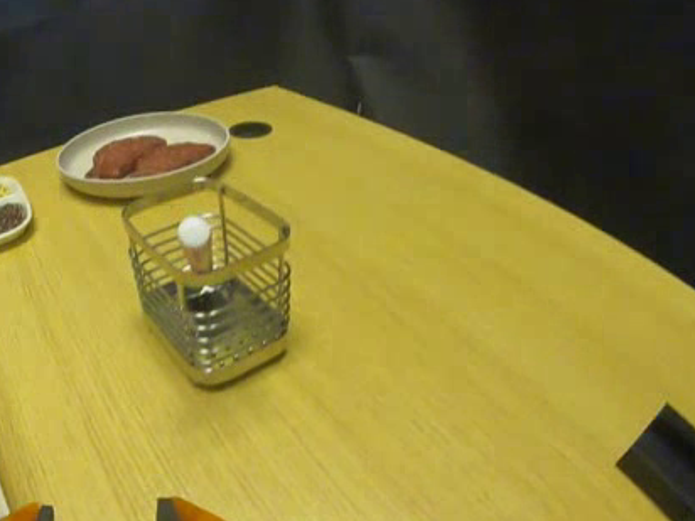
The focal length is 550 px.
Guess how far the point at (75, 491) is from the lens. I need it in inches. A rough figure will do. Leave out the unit.
Answer:
10
what is distance of the point at (140, 76) to the camera
I need it in inches. A rough figure will do. Leave out the unit.
Answer:
33
In this picture, how far from the camera is the point at (441, 187), in inches? A rough figure will do. Leave out the unit.
Answer:
20
Determine the distance from the point at (441, 187) to the point at (75, 491). I need it in inches. A rough figure will do. Leave out the unit.
Answer:
16
distance from camera to the point at (412, 187), in inches? A rough figure will do. Leave out the unit.
Answer:
20
